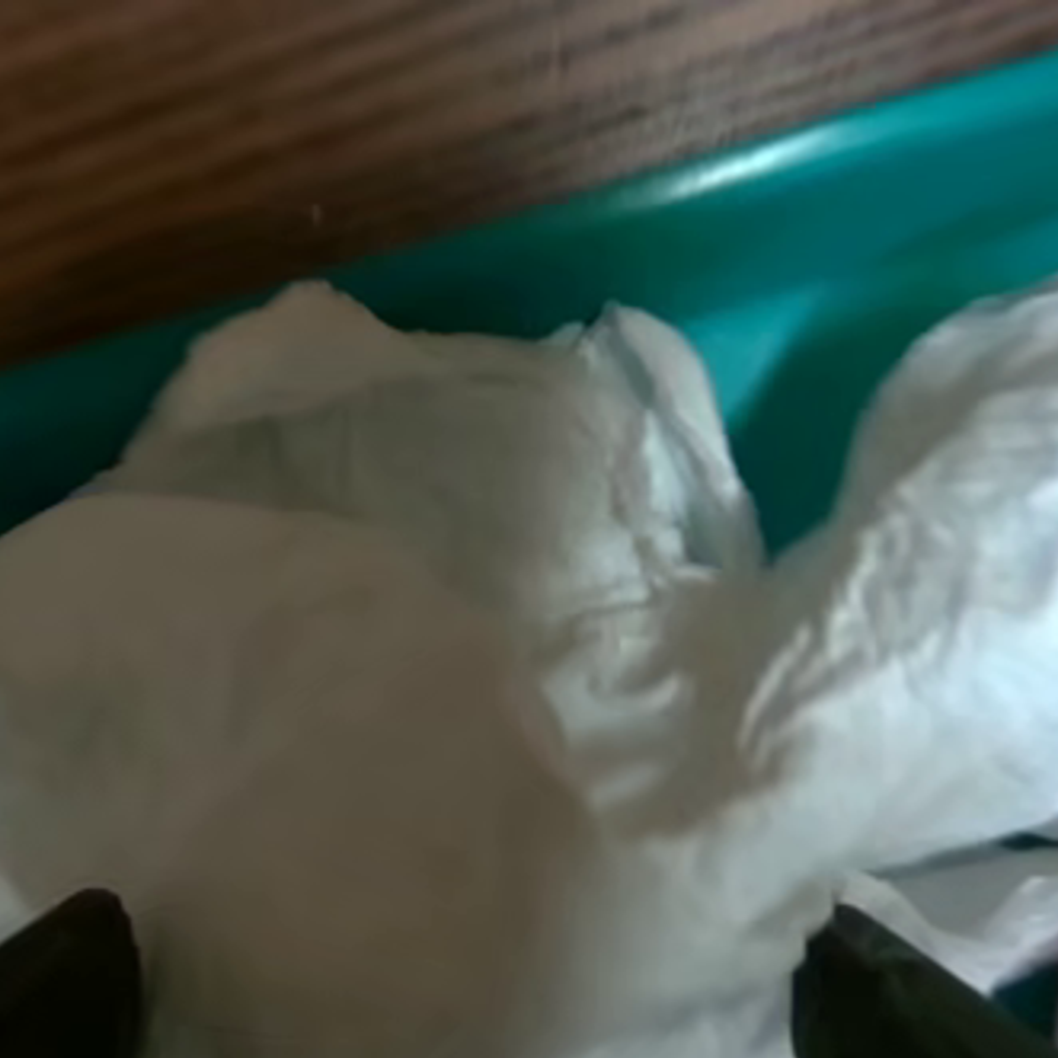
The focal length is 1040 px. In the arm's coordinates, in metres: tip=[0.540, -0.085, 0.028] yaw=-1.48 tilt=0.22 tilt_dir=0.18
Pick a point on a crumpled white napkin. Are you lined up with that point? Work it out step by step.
Crumpled white napkin: at (500, 669)
Where the gripper would land: (462, 946)
Offset right in the image ≈ 0.003 m
Offset up in the image ≈ 0.027 m
Image right, in the arm's axes = (cos(yaw), sin(yaw)) = (cos(-1.48), sin(-1.48)) = (0.091, -0.996)
Image up, in the arm's axes = (-sin(yaw), cos(yaw)) = (0.996, 0.091)
Move = offset right · image right + offset up · image up = 0.003 · (0.091, -0.996) + 0.027 · (0.996, 0.091) = (0.027, -0.001) m
Target = tip + move = (0.540, -0.085) + (0.027, -0.001) = (0.567, -0.086) m
Distance to move = √(0.027² + (-0.001)²) = 0.027 m
Lined up (within 0.02 m)? 0.027 ≥ 0.02, so no
